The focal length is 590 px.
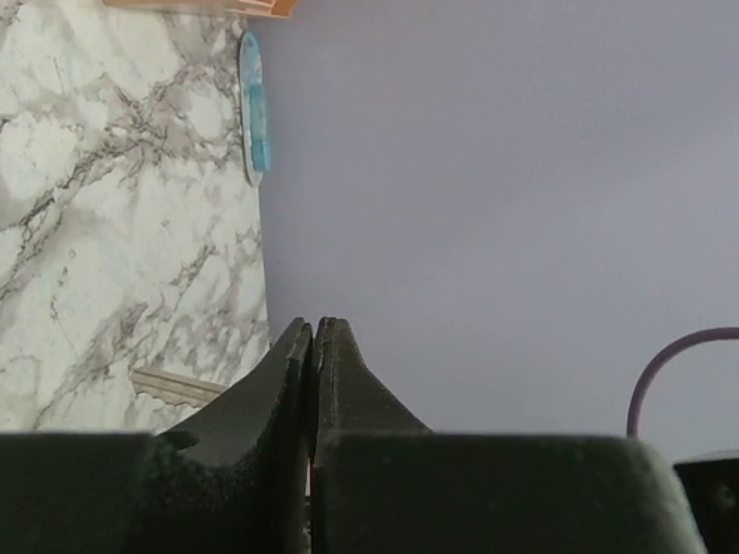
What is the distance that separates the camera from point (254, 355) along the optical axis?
27.49 inches

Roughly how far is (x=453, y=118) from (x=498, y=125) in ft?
0.168

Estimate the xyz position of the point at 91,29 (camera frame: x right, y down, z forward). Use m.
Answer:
(-0.168, -0.150, 0.340)

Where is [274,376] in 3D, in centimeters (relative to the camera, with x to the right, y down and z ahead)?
(-1.6, 1.7, 10.1)

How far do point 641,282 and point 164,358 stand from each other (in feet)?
1.801

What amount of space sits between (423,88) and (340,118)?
10.3 centimetres

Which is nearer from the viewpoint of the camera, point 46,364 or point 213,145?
point 46,364

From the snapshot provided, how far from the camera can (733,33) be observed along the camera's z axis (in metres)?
0.600

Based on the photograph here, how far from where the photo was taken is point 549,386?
77.8 centimetres

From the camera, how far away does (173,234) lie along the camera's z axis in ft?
1.529

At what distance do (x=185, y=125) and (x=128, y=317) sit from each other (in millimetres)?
175

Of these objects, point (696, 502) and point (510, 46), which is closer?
point (696, 502)

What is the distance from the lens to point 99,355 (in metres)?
0.364

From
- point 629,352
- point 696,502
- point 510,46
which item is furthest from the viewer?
point 629,352

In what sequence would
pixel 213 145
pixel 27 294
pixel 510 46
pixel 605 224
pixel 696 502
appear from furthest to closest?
pixel 605 224 → pixel 510 46 → pixel 213 145 → pixel 27 294 → pixel 696 502

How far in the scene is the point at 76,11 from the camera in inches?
12.74

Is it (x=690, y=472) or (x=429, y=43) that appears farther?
(x=429, y=43)

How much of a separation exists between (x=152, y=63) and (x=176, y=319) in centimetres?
20.1

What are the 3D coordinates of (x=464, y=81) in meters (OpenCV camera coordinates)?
(0.106, -0.221, 0.656)

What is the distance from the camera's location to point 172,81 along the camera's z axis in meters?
0.451

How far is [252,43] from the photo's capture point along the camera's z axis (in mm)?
631

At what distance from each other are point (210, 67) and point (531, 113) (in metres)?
0.353

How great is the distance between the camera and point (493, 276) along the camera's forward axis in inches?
28.86
